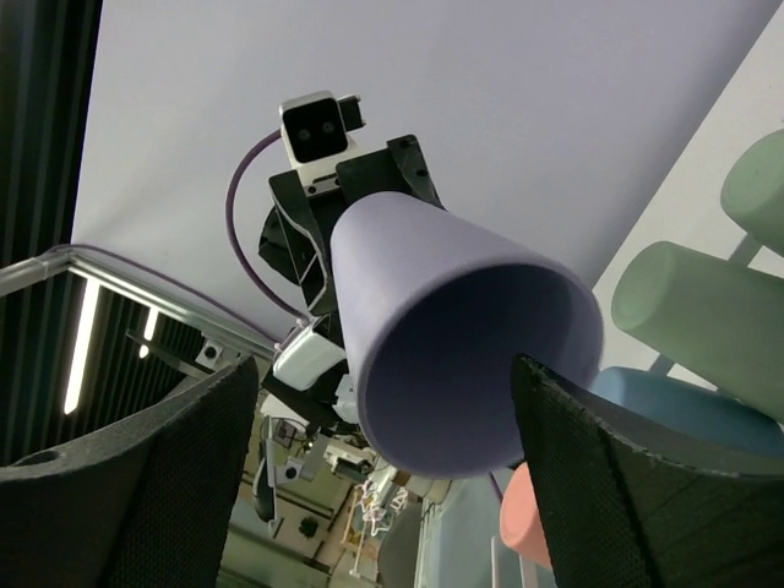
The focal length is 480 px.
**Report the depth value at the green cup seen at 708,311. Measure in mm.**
~260 millimeters

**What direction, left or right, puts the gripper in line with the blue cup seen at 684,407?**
Right

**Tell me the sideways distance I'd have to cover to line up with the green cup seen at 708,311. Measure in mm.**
Right 177 millimeters

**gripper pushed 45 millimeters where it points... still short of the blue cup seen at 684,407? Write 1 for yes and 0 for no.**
1

